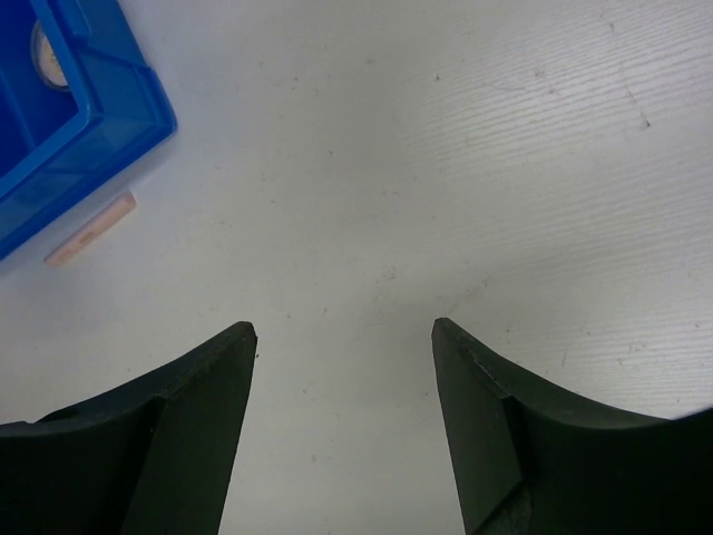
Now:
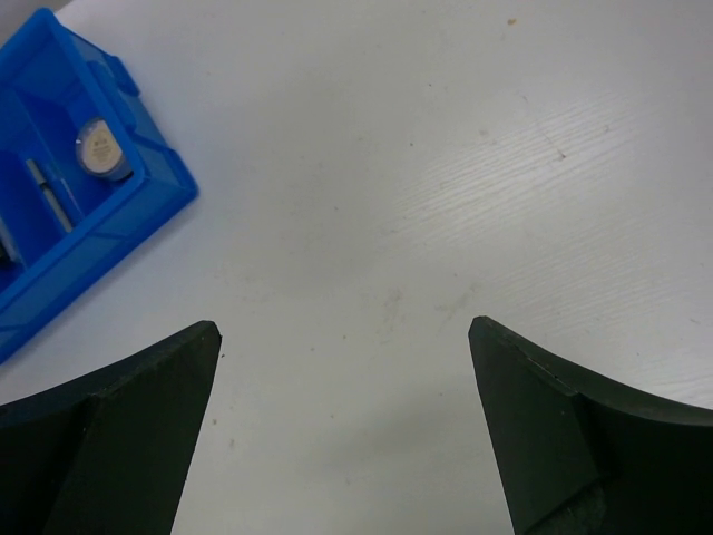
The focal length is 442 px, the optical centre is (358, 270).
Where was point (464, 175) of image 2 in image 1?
[500, 134]
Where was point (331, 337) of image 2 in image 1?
[317, 310]
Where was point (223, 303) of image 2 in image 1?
[203, 253]
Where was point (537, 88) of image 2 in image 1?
[632, 11]
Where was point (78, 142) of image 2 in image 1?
[33, 43]
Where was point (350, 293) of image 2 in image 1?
[341, 265]
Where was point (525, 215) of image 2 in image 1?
[573, 200]
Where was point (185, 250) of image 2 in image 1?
[163, 186]
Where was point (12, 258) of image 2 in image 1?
out of view
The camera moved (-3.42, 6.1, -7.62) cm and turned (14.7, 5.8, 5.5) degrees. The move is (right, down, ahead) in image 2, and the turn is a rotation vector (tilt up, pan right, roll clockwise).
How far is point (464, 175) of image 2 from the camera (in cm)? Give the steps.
Match in image 1: (500, 134)
Lens distortion: small
Corrected for the turn = (500, 134) rotated by (-14.7, -5.8, -5.5) degrees = (439, 243)
Disparity in y = 243 − 175 = 68 px
Pixels from centre = 243 − 270 = -27 px
Depth = (focal length × move down − pixels from centre × move ahead) / disparity = (442 × 6.1 − (-27) × (-7.62)) / 68 = (2696.2 − 205.74) / 68 = 2490.46 / 68 = 36.6 cm
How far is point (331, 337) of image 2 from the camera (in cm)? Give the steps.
Match in image 1: (317, 310)
Lens distortion: small
Corrected for the turn = (317, 310) rotated by (-14.7, -5.8, -5.5) degrees = (277, 438)
Disparity in y = 438 − 337 = 101 px
Pixels from centre = 438 − 270 = 168 px
Depth = (focal length × move down − pixels from centre × move ahead) / disparity = (442 × 6.1 − 168 × (-7.62)) / 101 = (2696.2 − (-1280.16)) / 101 = 3976.36 / 101 = 39.4 cm
